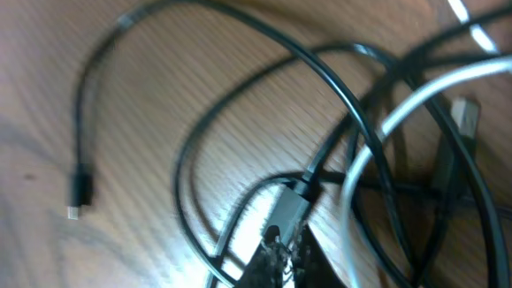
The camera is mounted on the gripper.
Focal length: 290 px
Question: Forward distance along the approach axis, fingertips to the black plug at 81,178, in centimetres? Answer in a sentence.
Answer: The along-axis distance from the fingertips to the black plug at 81,178 works out to 7.5 centimetres.

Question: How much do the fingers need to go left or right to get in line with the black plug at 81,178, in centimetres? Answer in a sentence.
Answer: The side-to-side move that centers the gripper on the black plug at 81,178 is 11.9 centimetres to the left.

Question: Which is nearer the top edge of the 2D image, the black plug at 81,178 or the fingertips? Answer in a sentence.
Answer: The black plug at 81,178 is closer to the top edge than the fingertips.

